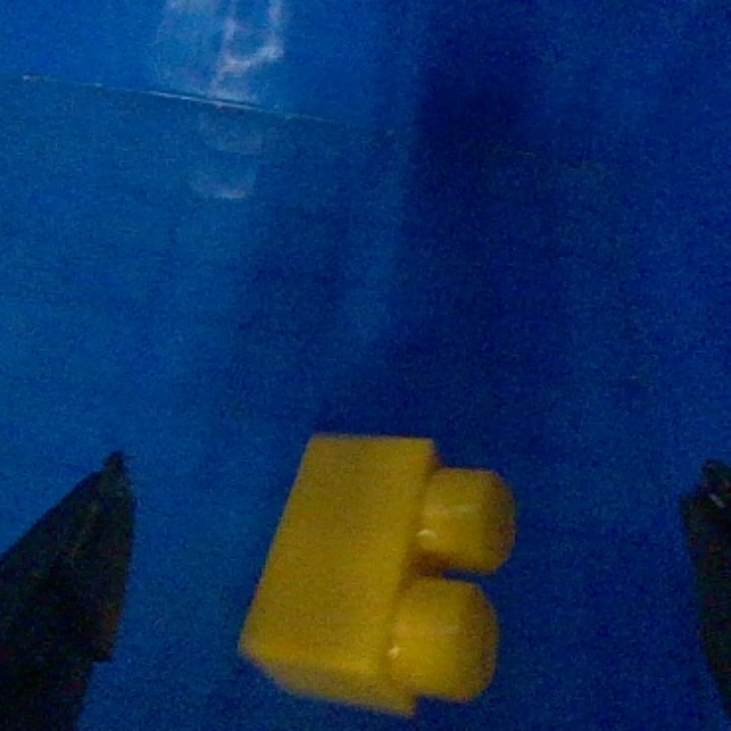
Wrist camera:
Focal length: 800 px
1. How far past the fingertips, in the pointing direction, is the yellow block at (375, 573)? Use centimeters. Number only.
5.7
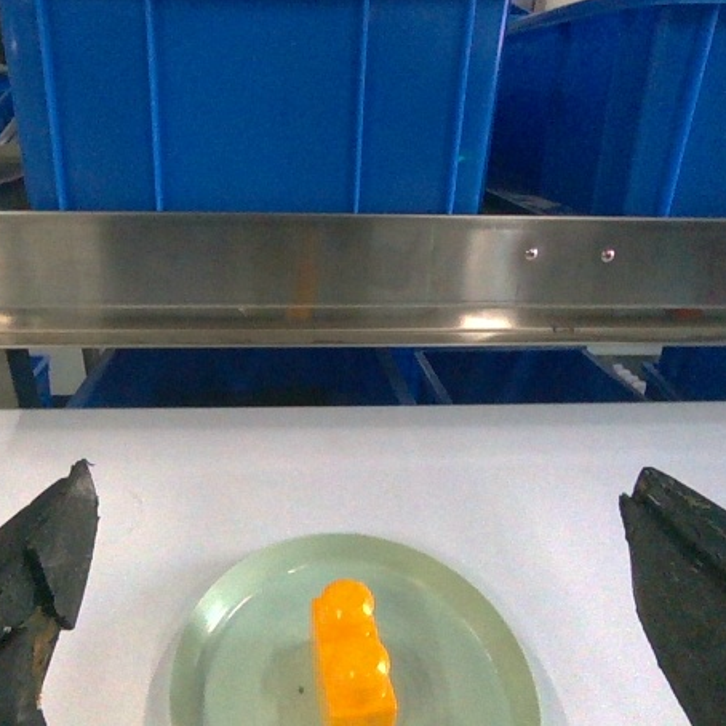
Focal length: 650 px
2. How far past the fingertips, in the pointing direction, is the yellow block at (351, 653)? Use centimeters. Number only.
11.2
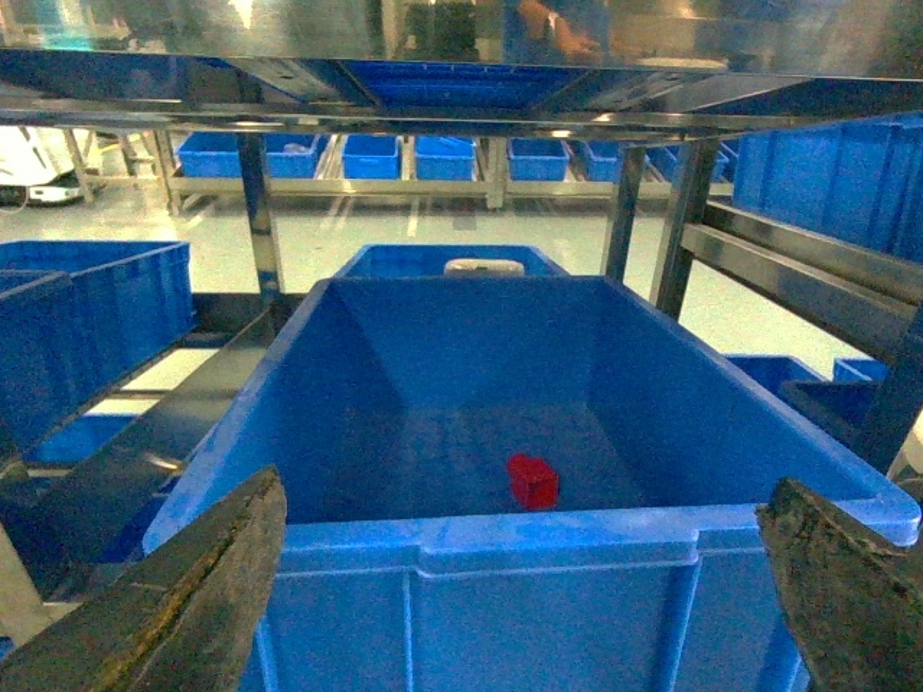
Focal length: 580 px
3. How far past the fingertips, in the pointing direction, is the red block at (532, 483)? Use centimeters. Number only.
32.7
